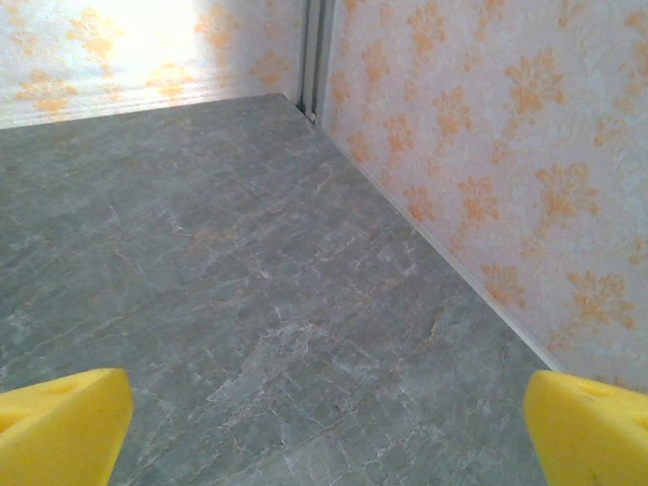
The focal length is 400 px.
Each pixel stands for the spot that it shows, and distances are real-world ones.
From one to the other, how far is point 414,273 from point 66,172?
380mm

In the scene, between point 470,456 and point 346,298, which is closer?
point 470,456

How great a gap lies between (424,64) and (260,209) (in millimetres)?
234

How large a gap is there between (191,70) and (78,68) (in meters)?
0.133

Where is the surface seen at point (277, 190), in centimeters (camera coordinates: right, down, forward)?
(-5.6, -5.4, 43.9)

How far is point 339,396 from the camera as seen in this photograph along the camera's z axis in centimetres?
28.0

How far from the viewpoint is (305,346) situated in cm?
30.5

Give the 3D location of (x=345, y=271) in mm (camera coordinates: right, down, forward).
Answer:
(16, 30, 364)

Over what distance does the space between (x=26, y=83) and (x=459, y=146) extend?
1.612ft

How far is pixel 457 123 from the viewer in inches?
16.04

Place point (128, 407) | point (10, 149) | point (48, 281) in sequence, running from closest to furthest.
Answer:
point (128, 407), point (48, 281), point (10, 149)

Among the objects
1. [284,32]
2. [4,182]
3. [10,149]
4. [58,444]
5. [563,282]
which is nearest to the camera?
[58,444]

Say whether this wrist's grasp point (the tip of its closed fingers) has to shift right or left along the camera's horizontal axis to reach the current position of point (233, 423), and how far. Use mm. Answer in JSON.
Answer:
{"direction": "left", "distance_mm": 63}

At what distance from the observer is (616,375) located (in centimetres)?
33.0

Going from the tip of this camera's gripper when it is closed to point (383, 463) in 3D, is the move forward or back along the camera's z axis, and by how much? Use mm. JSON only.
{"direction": "forward", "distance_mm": 158}

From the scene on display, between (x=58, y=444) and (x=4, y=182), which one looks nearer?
(x=58, y=444)

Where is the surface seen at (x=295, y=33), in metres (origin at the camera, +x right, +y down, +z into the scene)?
(-0.048, -0.297, 0.568)

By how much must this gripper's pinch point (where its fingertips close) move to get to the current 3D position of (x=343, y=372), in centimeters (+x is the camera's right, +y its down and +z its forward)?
(1.1, 6.3, 20.0)

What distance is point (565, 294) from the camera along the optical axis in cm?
35.2

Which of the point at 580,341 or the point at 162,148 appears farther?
the point at 162,148

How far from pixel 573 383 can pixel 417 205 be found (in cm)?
42.9

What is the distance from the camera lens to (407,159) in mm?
493

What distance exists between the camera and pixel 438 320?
337mm

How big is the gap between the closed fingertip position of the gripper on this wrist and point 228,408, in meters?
0.201

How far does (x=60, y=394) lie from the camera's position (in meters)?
0.075

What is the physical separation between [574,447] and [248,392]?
232mm

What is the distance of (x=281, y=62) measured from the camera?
0.587m
